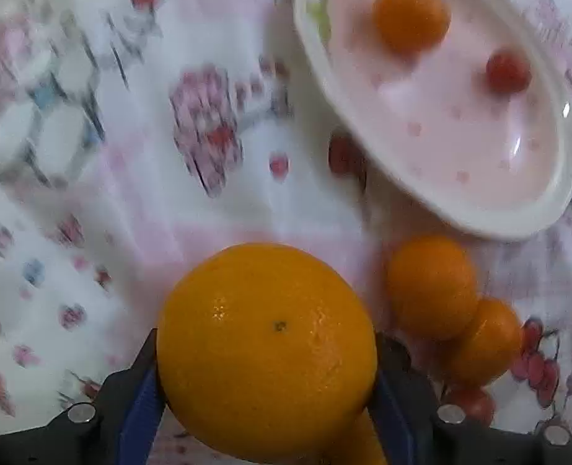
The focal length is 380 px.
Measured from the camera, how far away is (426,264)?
144mm

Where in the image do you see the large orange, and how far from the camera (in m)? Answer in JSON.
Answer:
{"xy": [268, 351], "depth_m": 0.084}

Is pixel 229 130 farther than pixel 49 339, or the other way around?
pixel 229 130

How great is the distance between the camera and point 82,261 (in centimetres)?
12.7

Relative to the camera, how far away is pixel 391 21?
0.568 ft

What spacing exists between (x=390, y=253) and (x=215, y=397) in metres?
0.111

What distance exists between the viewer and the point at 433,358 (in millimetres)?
164

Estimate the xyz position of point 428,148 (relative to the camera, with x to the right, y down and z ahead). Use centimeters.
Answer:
(7.4, -4.4, 18.5)

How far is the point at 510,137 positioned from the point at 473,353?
0.139 meters

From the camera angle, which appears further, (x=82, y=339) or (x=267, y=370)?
(x=82, y=339)

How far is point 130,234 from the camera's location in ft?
0.431

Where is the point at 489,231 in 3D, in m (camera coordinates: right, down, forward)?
(0.091, -0.001, 0.153)

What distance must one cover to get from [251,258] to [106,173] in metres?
0.068

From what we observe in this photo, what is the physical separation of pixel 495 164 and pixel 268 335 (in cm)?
18.0

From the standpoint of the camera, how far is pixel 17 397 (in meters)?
0.105

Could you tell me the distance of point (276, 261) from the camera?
101mm

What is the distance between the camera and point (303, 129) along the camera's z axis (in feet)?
0.523

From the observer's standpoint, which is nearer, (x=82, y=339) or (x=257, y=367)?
(x=257, y=367)
